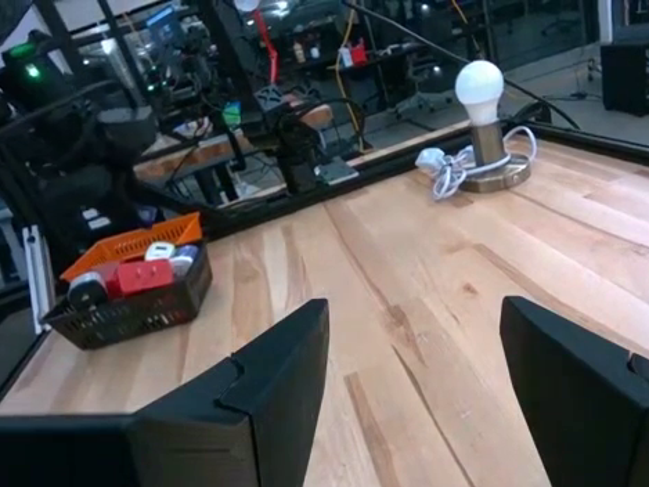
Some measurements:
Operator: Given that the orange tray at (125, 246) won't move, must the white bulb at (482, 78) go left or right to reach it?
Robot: left
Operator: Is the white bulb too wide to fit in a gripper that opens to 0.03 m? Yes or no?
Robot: yes
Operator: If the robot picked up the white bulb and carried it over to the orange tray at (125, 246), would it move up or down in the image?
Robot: down
